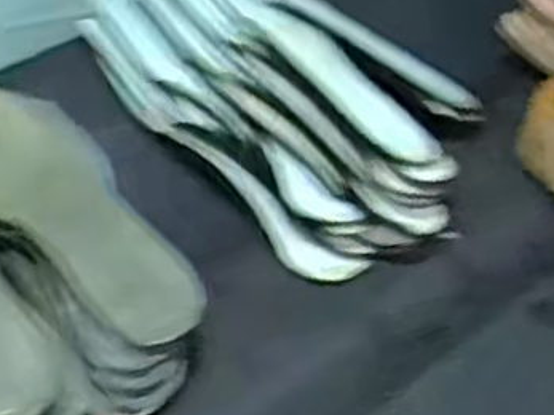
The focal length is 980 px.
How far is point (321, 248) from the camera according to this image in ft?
2.086

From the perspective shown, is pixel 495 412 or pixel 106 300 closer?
pixel 106 300

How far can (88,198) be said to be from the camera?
58.6 cm

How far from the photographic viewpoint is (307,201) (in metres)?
0.637

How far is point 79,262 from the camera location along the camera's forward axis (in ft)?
1.837

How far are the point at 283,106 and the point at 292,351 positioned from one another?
0.165 m

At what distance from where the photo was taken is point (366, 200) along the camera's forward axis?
2.072ft

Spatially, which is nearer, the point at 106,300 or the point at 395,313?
the point at 106,300

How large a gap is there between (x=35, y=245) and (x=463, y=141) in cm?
30.1

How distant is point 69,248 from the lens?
0.565 m

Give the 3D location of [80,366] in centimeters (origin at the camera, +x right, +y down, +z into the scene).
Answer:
(-10.9, 8.8, 54.0)

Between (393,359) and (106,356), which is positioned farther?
(393,359)

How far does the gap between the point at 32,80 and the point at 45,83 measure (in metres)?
0.011

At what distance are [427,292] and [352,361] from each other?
0.236 feet

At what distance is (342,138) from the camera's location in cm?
64.2

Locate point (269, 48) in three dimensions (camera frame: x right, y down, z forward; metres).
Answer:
(-0.006, -0.110, 0.678)

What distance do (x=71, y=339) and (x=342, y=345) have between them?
173 mm

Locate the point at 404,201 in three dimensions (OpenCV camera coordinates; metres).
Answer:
(0.080, -0.004, 0.637)

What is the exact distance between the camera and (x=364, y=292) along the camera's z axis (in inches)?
25.21

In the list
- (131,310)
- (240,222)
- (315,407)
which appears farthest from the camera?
(240,222)

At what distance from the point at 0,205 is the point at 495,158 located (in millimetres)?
333

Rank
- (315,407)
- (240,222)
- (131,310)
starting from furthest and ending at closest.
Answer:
1. (240,222)
2. (315,407)
3. (131,310)

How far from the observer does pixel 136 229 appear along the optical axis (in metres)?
0.571
